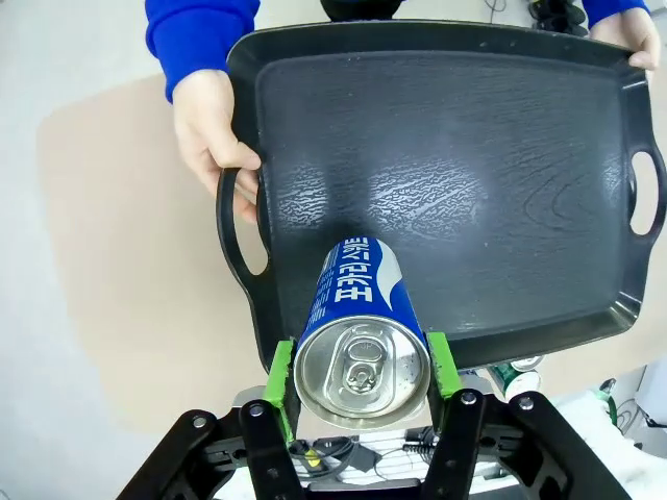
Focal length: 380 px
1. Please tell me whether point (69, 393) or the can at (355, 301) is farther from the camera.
Point (69, 393).
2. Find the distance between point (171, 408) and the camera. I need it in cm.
57.9 centimeters.
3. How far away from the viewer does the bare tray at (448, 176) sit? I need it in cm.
29.0 centimeters.
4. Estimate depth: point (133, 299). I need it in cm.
52.7 centimeters.
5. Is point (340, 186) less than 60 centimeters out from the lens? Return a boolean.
True
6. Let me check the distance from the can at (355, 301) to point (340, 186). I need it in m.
0.170 meters.
